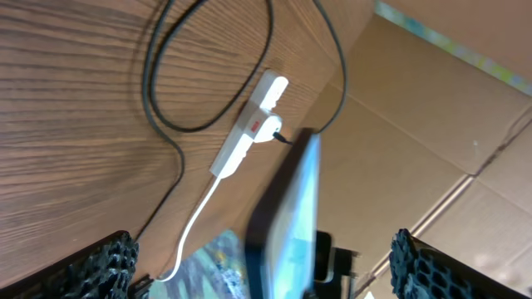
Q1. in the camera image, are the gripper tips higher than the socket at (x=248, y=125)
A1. No.

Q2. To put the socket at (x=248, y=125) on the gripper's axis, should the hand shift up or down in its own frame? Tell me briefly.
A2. Move down.

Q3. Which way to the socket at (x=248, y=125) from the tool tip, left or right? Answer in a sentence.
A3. Relative to the end effector, the socket at (x=248, y=125) falls on the left.

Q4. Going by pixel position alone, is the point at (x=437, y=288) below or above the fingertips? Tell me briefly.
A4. The point at (x=437, y=288) appears below the fingertips in the shot.

